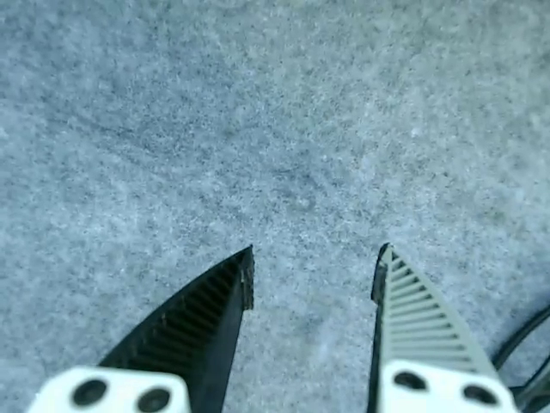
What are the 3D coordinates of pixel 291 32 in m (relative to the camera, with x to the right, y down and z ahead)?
(0.006, -0.061, 0.136)

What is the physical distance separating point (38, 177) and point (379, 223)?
0.413ft

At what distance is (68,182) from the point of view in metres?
0.141

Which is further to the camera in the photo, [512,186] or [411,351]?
[512,186]

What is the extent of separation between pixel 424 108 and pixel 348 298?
2.99 inches

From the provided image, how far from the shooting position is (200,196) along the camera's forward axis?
0.143 metres

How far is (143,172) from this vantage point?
5.56 inches

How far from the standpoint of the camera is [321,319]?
0.152 m

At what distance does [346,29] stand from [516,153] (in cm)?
7.7

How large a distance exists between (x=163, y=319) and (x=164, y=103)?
7.9 cm

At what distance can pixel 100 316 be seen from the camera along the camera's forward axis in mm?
148

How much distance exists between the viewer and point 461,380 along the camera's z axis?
0.073 metres

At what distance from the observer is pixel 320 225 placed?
146 mm

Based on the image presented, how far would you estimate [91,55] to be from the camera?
13.5 cm

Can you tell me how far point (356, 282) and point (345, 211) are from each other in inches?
1.11

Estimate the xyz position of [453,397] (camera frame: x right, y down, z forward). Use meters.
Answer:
(0.032, 0.034, 0.070)

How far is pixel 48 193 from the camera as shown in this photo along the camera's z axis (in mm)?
141

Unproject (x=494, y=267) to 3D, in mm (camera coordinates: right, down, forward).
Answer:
(85, 23, 151)

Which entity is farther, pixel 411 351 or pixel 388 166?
pixel 388 166

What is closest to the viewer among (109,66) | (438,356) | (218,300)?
(438,356)

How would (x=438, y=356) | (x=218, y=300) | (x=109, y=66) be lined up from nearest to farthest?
(x=438, y=356), (x=218, y=300), (x=109, y=66)

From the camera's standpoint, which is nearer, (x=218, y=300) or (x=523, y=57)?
(x=218, y=300)

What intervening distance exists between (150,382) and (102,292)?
0.278 ft
